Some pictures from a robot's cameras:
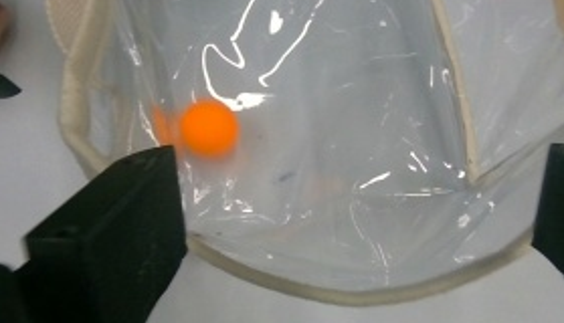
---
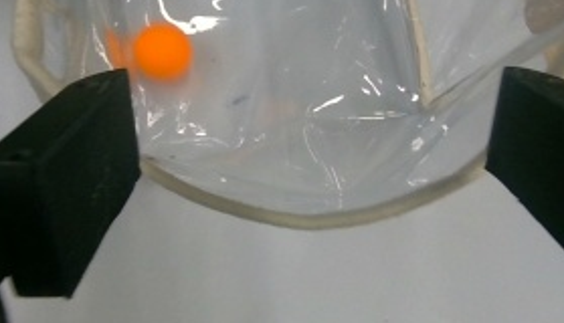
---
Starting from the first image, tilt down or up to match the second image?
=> down
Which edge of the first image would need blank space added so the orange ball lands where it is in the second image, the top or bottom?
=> bottom
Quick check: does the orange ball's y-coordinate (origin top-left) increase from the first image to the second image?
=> no
